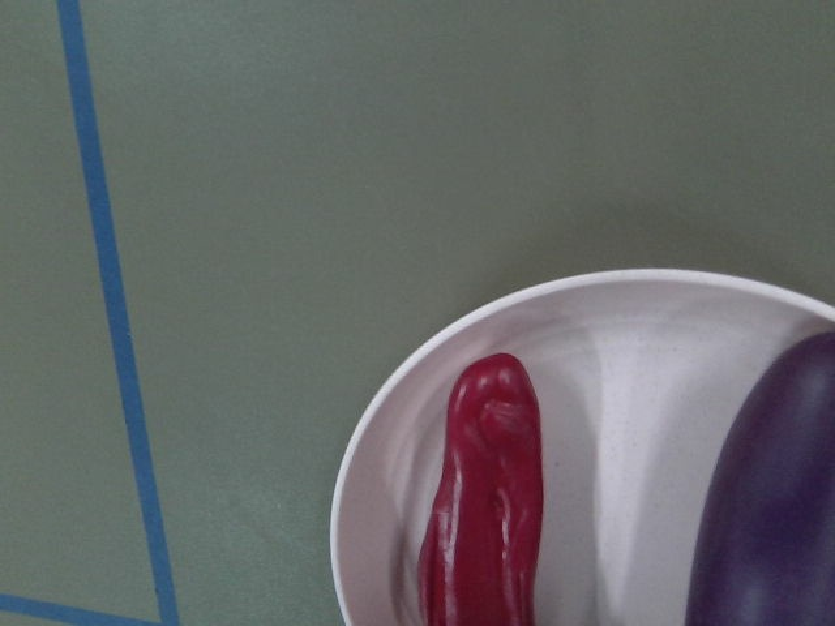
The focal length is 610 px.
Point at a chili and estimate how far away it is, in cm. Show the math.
Position in the image: (489, 510)
Edges: (438, 487), (542, 496)
Apparent span = √((542 − 438)² + (496 − 487)²) = 104 px
Actual span ≈ 3.3 cm
Depth = focal length × actual span / apparent span = 610 × 3.3 / 104 = 19.4 cm
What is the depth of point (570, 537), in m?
0.21
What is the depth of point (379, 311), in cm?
21.7
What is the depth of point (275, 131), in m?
0.21
